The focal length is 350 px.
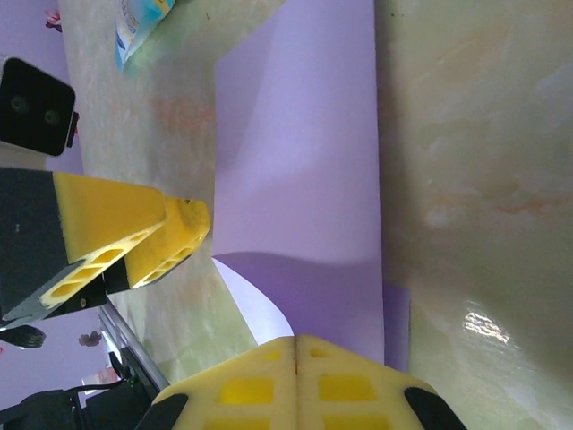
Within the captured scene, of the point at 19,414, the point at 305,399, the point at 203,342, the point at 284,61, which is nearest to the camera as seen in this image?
the point at 305,399

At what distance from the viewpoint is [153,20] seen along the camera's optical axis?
20.3cm

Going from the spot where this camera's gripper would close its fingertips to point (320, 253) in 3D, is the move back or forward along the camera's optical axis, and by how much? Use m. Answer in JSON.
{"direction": "forward", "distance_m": 0.035}

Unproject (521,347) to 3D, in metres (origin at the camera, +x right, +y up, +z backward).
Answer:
(0.060, -0.034, -0.089)

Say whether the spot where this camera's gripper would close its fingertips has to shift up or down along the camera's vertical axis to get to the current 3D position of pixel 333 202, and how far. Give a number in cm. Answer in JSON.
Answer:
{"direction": "up", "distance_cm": 4.1}

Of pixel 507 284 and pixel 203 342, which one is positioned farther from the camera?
pixel 203 342

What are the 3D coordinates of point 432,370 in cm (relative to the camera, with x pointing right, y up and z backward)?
(4.6, -5.0, -11.1)

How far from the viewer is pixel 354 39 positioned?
0.365 feet

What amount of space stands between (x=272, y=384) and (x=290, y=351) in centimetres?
1.2

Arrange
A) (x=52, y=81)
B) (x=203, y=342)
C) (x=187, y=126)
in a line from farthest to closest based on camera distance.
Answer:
(x=203, y=342) → (x=187, y=126) → (x=52, y=81)

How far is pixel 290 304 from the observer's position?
0.440 feet

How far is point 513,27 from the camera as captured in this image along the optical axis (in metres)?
0.080

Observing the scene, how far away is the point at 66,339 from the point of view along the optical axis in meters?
0.656

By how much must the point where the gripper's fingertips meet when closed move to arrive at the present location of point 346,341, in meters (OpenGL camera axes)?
(0.018, -0.006, -0.025)

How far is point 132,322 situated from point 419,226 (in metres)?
0.445

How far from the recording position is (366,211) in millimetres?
116

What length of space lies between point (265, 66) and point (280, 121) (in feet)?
0.087

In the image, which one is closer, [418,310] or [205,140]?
[418,310]

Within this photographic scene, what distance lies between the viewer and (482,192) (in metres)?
0.091

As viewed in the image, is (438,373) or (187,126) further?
(187,126)

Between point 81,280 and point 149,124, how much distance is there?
17.5cm

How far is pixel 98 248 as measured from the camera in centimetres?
12.9

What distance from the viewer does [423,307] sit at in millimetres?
110

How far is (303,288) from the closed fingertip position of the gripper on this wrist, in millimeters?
39

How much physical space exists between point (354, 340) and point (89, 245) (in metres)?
0.101

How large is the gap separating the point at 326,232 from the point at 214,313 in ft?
0.473

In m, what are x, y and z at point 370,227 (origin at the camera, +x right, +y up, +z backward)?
(0.027, -0.004, -0.115)
